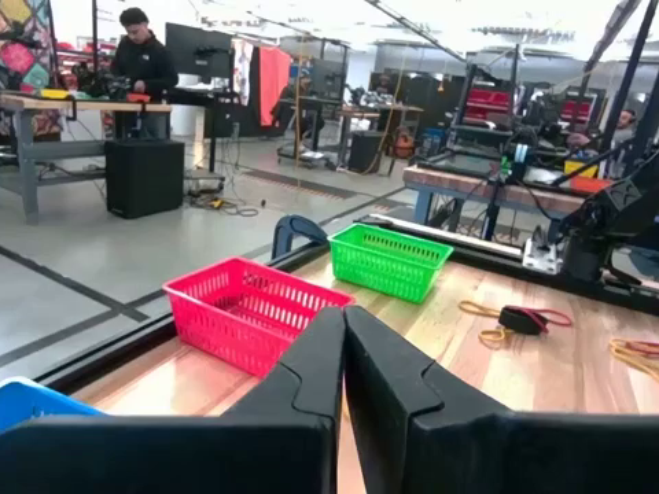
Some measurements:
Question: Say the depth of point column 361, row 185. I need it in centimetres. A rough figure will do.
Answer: about 526 centimetres

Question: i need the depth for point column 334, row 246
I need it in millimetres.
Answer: about 600 millimetres

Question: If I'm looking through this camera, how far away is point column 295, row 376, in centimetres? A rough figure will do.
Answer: about 7 centimetres

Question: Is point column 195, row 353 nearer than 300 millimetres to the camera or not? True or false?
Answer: false

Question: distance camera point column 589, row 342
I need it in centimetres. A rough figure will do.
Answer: about 55 centimetres

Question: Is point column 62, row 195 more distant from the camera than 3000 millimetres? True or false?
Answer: true

